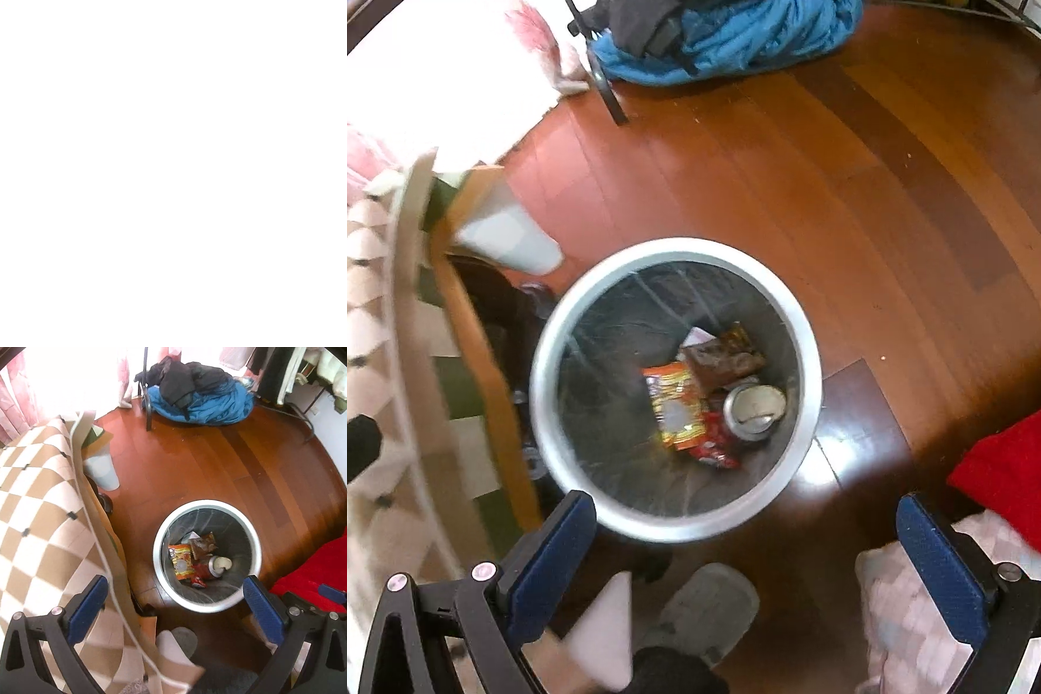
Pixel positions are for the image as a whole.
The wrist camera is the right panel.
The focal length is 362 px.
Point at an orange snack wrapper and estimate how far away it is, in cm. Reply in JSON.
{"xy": [678, 412], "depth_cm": 45.5}
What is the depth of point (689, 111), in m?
0.596
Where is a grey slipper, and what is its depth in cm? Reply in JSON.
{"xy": [708, 603], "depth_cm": 46.8}
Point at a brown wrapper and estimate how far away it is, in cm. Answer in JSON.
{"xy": [725, 359], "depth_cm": 42.8}
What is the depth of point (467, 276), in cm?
40.7
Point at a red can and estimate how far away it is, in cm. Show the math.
Location: (748, 418)
Edge pixels: (733, 434), (771, 385)
Apparent size = √((771 - 733)² + (434 - 385)²) = 62 px
Real size ≈ 6.8 cm
Depth = focal length × real size / apparent size = 362 × 6.8 / 62 = 39.7 cm
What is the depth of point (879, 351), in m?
0.521
